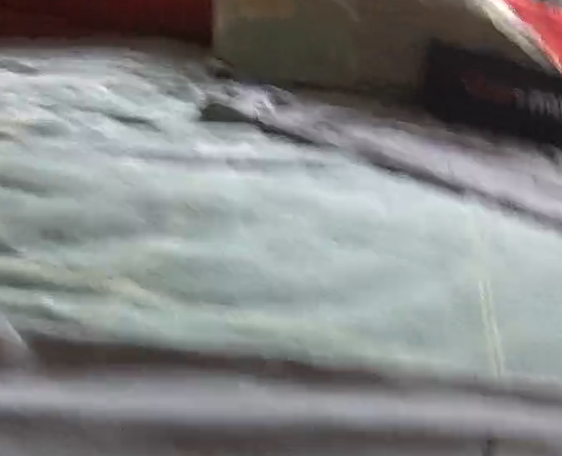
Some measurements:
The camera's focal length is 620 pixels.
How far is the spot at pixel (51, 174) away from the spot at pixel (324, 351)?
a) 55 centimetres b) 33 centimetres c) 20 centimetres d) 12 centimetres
c
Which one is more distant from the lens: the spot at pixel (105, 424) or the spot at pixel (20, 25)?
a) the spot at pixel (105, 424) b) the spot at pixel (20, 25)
b
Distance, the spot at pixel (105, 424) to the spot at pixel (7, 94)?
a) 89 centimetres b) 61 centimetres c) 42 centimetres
c
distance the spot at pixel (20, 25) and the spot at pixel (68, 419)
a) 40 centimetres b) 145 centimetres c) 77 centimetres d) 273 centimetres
c
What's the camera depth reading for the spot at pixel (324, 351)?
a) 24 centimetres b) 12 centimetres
a
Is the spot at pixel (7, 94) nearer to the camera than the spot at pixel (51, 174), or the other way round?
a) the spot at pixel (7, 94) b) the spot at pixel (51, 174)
b
